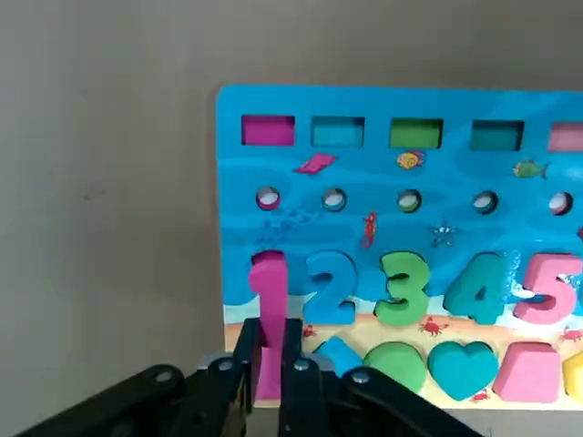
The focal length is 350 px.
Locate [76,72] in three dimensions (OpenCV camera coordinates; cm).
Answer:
(-10.2, -7.1, 16.4)

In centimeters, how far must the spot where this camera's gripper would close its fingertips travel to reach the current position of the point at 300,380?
5.7

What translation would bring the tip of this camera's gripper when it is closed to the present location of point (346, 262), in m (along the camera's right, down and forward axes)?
(0.035, -0.031, 0.024)

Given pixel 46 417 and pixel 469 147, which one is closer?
pixel 469 147

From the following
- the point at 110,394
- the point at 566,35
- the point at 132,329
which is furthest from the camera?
the point at 132,329

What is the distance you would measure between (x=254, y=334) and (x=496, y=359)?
14.5cm

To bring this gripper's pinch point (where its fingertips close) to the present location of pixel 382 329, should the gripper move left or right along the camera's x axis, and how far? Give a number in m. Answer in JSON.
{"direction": "right", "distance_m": 0.057}

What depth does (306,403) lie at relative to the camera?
84 mm

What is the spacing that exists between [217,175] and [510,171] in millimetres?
144

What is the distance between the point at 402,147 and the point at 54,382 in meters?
0.235

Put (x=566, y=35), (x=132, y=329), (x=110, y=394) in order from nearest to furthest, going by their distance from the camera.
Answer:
(x=110, y=394) < (x=566, y=35) < (x=132, y=329)

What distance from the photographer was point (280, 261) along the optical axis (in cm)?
15.0

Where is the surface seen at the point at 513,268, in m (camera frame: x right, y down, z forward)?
(0.115, 0.023, 0.184)

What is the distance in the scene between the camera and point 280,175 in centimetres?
17.1

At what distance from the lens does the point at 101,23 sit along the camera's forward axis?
0.159 metres

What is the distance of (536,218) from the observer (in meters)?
0.177

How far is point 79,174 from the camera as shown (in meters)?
0.176

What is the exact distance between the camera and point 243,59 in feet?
0.535

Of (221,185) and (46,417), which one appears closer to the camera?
(221,185)

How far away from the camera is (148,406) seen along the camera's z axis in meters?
0.096

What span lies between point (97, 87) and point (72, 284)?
0.342 feet

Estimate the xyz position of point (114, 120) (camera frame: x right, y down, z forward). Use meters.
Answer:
(-0.086, -0.050, 0.170)

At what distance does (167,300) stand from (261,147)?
9.8 centimetres

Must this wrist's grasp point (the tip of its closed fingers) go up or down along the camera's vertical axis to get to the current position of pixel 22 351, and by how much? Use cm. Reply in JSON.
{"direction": "down", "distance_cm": 2.3}

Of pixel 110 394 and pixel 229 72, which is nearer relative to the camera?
pixel 110 394

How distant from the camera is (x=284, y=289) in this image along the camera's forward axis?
0.150m

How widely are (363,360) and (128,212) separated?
14.9 centimetres
